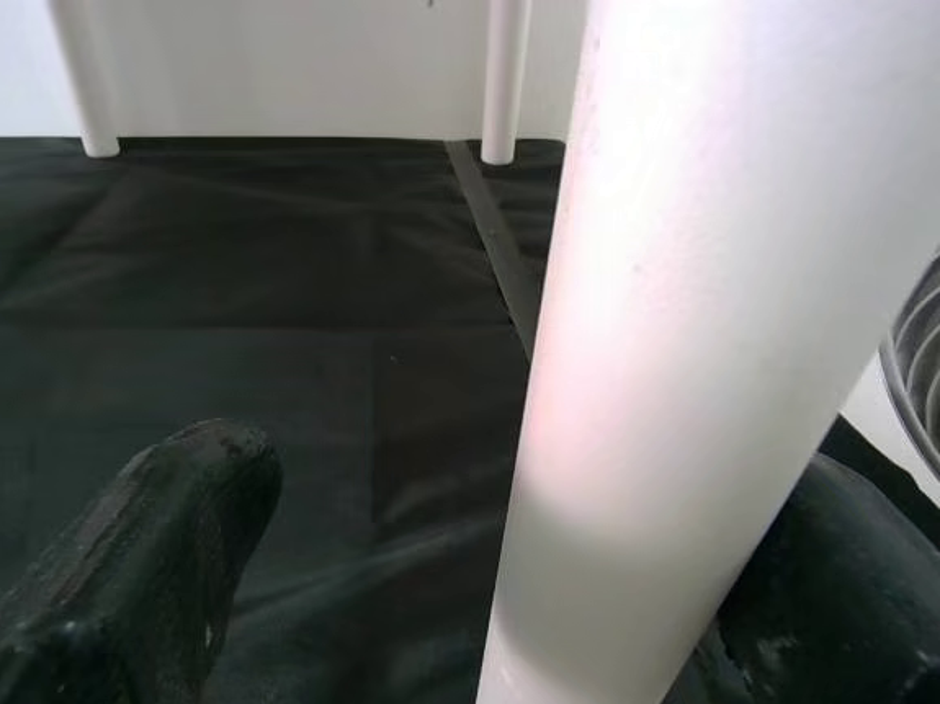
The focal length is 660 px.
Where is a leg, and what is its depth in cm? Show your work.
Position in the image: (646, 361)
Endpoints: (531, 364), (836, 413)
Apparent span = √((836 - 531)² + (413 - 364)²) = 309 px
Real span ≈ 2.9 cm
Distance = focal length × real span / apparent span = 660 × 2.9 / 309 = 6.2 cm
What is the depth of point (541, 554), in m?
0.076
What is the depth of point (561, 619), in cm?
7.8
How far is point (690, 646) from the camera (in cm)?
8.2
